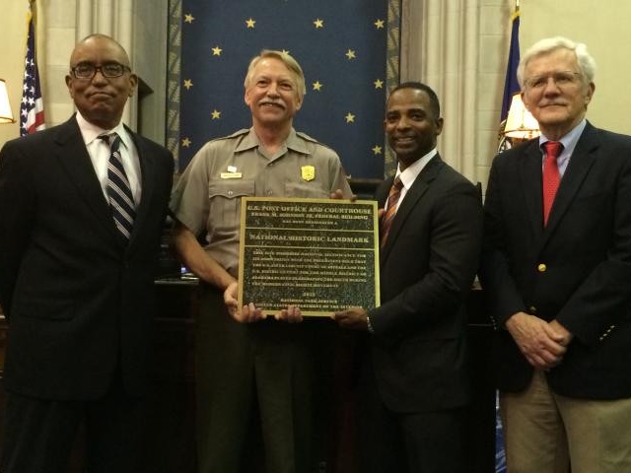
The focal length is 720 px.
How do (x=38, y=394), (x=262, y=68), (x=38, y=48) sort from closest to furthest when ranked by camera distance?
1. (x=38, y=394)
2. (x=262, y=68)
3. (x=38, y=48)

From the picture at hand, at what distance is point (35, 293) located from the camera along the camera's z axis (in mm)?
2260

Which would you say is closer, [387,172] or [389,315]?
[389,315]

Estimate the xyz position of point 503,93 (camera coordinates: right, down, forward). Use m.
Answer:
(1.80, -1.37, 6.90)

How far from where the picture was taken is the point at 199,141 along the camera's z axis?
7.66m

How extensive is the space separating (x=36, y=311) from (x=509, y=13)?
596cm

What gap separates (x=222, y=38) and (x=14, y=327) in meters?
5.86

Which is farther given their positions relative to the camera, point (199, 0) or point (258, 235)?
point (199, 0)

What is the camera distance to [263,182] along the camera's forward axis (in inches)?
104

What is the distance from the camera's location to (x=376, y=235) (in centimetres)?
245

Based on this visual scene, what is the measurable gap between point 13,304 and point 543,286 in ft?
5.63

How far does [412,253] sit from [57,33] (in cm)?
544

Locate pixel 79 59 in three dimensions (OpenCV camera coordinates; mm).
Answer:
(-795, -595, 2411)

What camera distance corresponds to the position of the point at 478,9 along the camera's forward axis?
687 centimetres

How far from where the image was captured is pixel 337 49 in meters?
7.68

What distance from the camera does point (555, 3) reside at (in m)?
7.17

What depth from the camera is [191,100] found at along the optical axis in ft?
25.1

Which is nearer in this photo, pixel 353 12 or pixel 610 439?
pixel 610 439

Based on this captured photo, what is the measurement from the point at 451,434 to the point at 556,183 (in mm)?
902

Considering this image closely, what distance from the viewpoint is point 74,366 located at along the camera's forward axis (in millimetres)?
2259

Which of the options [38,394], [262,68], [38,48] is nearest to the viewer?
[38,394]

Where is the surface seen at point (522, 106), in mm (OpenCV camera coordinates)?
(1739, -1092, 6074)

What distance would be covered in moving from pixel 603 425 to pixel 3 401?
231 cm
